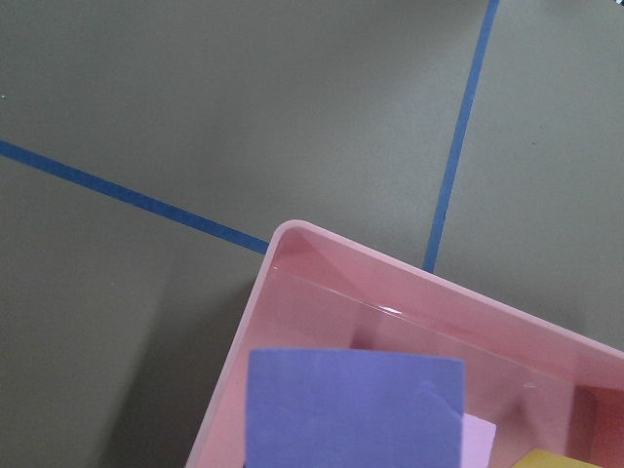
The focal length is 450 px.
[request] 60 centimeters: is the surface at (550,283) farther than that from the camera?
[reply] nope
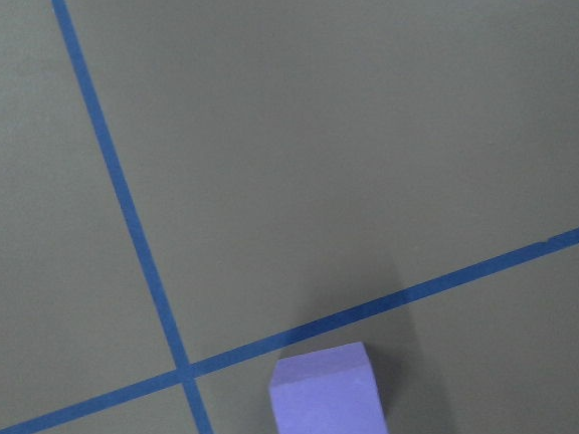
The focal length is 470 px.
[request] 74 centimeters: is the surface at (402,66) farther than that from the camera?
[reply] nope
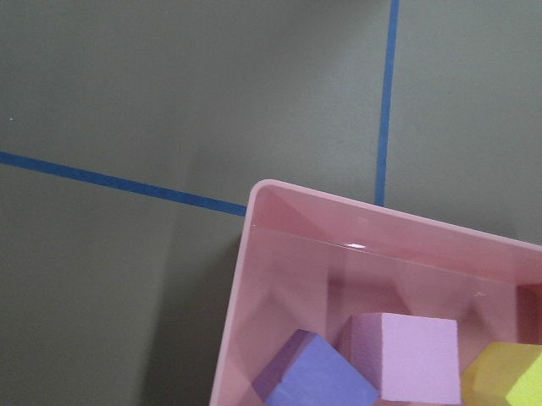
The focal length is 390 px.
[request] 64 centimeters: is the surface at (443,73) farther than that from the camera?
[reply] nope
